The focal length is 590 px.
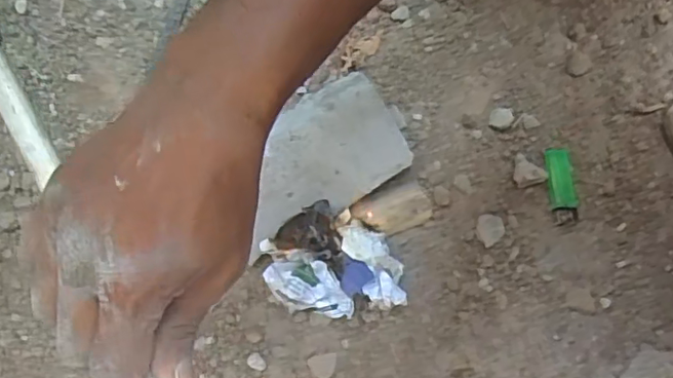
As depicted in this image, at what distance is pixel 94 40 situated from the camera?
0.670 m

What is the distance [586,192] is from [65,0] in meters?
0.620

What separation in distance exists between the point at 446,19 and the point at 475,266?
28.4cm

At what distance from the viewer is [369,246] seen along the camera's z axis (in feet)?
1.806

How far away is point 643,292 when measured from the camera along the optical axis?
58.3 cm

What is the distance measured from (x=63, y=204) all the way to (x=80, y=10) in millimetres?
517

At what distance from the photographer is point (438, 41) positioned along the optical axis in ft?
2.181

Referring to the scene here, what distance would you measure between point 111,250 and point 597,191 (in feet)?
1.727

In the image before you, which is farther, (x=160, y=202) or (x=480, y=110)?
(x=480, y=110)

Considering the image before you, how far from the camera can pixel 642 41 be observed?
0.671 meters

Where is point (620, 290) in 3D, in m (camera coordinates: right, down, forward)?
(0.280, 0.100, 0.585)

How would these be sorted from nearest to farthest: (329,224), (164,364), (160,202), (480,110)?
(160,202)
(164,364)
(329,224)
(480,110)

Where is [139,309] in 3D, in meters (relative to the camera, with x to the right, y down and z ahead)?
(-0.077, 0.047, 0.232)

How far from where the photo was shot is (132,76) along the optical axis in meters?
0.649

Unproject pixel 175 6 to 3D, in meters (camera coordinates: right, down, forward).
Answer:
(-0.182, -0.206, 0.670)

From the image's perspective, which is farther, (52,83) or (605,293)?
(52,83)

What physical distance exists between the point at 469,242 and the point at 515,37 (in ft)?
0.819

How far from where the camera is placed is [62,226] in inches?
9.37

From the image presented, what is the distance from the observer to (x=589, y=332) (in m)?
0.568

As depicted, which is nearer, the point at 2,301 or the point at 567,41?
the point at 2,301

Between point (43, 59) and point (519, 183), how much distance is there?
536 mm

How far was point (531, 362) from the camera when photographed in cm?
55.4

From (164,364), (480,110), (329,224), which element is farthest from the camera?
(480,110)
